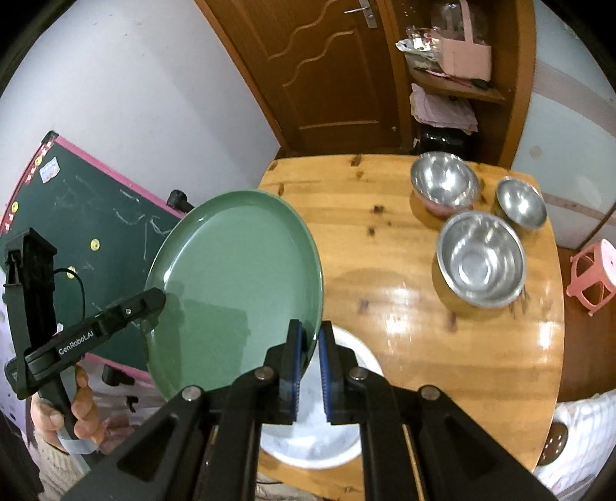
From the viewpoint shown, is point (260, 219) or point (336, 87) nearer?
point (260, 219)

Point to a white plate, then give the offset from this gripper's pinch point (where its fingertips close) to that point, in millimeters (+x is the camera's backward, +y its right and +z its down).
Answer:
(312, 432), offset (-156, 4, 209)

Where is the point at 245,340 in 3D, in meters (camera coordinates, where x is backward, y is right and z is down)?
(-0.148, -0.043, 0.050)

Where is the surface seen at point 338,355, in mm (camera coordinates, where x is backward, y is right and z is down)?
(-93, 12, 37)

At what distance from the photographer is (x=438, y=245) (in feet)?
0.98

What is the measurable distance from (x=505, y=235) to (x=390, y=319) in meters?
0.23

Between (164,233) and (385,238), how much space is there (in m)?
0.60

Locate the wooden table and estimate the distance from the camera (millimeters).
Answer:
(385,247), 378 millimeters

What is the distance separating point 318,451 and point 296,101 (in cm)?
160.8

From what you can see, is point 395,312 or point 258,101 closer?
point 395,312

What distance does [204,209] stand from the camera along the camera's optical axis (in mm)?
186

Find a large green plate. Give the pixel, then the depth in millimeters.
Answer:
[235,281], 165 millimeters

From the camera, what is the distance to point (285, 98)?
1205 millimetres

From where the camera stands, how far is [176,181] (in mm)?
862

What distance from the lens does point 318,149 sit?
1555mm

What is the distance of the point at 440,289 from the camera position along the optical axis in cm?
31.9

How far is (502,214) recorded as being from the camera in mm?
279

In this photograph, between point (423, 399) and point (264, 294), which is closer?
point (423, 399)

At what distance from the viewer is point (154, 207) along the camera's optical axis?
572 mm

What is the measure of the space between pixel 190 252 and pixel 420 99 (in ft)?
3.68

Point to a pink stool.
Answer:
[593, 278]
